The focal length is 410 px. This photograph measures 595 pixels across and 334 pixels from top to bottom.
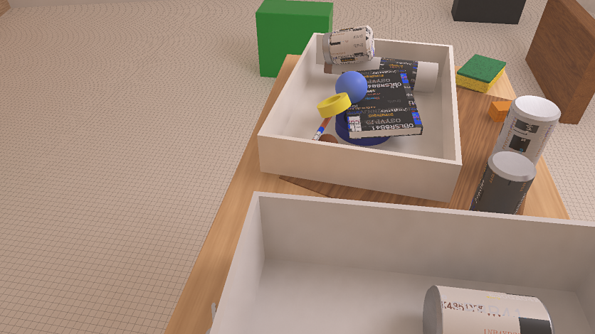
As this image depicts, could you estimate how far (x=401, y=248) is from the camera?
1.603ft

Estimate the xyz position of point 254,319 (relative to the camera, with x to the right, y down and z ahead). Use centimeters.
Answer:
(-5.0, 17.8, 47.4)

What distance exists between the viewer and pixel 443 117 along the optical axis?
770mm

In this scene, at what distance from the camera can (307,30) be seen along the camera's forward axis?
2361mm

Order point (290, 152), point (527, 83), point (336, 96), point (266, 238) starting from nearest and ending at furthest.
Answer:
1. point (266, 238)
2. point (290, 152)
3. point (336, 96)
4. point (527, 83)

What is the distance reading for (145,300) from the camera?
55.68 inches

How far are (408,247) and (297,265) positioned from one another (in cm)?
14.4

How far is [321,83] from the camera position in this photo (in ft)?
2.90

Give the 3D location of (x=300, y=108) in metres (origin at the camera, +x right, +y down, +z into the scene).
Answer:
(0.006, -0.117, 0.809)

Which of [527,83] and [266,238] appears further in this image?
[527,83]

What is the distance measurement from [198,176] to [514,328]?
5.423 feet

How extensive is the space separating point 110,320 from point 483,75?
1336mm

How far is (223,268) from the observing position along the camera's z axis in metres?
0.53

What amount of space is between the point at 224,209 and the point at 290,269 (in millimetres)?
150

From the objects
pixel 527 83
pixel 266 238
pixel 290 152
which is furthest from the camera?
pixel 527 83

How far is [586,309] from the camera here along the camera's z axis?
18.65 inches

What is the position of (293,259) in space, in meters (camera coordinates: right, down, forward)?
(-0.005, 0.122, 0.533)

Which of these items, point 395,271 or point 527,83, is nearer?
point 395,271

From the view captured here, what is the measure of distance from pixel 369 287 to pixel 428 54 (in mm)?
572

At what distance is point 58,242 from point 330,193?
1424 mm

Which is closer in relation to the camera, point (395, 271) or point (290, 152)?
point (395, 271)

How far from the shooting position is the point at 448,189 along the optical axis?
59.7cm

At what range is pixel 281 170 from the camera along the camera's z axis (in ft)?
2.15
